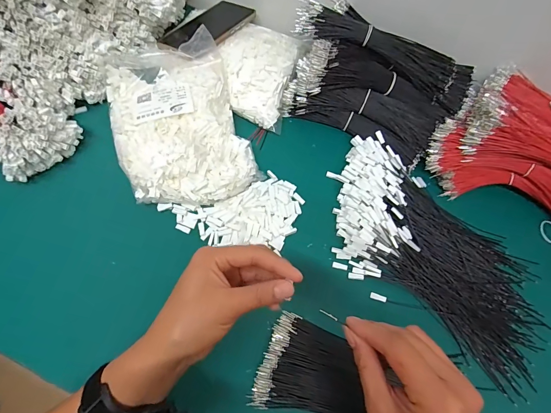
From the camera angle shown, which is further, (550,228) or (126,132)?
(550,228)

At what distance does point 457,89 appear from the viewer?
1.551 ft

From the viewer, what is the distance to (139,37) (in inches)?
20.12

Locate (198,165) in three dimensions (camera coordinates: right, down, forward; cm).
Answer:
(-10.0, -5.4, 42.3)

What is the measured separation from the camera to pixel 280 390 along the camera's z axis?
0.360 m

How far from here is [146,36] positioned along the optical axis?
0.518 m

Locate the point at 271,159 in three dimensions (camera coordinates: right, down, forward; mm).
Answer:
(-7, -71, 490)

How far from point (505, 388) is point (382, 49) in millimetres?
463

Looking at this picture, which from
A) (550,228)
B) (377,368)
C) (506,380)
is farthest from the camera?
(550,228)

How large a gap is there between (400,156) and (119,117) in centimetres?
40.2

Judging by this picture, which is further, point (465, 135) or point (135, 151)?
point (465, 135)

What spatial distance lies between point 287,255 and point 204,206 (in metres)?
0.129

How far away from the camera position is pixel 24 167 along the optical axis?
412 mm

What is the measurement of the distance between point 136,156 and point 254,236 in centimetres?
18.1

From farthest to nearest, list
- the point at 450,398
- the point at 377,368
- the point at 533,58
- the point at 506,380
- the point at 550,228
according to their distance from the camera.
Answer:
the point at 550,228, the point at 533,58, the point at 506,380, the point at 377,368, the point at 450,398

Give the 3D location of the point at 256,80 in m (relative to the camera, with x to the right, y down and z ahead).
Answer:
(-0.028, -0.189, 0.488)

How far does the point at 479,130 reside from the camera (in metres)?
0.438

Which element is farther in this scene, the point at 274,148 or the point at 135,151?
the point at 274,148

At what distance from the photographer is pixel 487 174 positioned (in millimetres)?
472

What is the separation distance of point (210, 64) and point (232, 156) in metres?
0.146

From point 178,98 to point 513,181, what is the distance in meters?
0.490

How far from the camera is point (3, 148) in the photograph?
15.54 inches

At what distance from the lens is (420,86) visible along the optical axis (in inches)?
18.76
